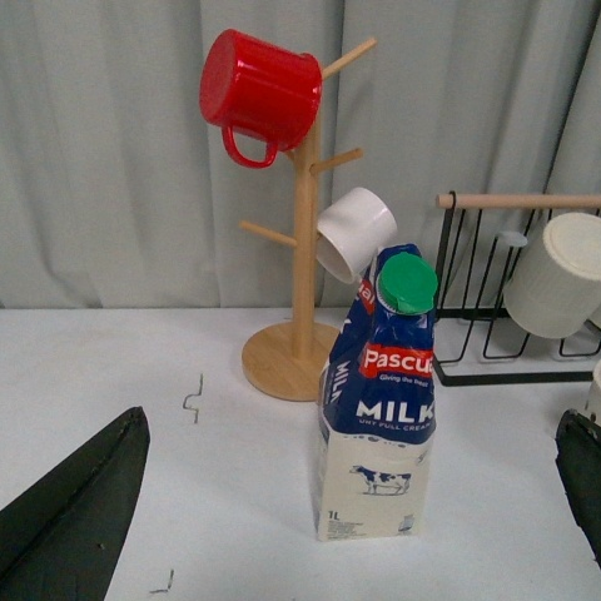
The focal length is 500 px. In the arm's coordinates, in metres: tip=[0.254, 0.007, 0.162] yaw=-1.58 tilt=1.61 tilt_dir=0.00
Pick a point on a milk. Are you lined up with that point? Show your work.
Milk: pixel (380, 401)
Where the gripper would land if it went straight down: below the picture
Offset right in the picture ≈ 0.040 m
Offset up in the picture ≈ 0.138 m
Picture right, in the arm's axes = (cos(yaw), sin(yaw)) = (cos(-1.58), sin(-1.58)) = (-0.009, -1.000)
Picture up, in the arm's axes = (-sin(yaw), cos(yaw)) = (1.000, -0.009)
Move = offset right * picture right + offset up * picture up = 0.040 * (-0.009, -1.000) + 0.138 * (1.000, -0.009) = (0.138, -0.041) m
New position = tip + move = (0.254, 0.007) + (0.138, -0.041) = (0.392, -0.034) m
Length of the move = sqrt(0.138^2 + (-0.041)^2) = 0.144 m
Lined up (within 0.02 m)? 0.144 >= 0.02, so no
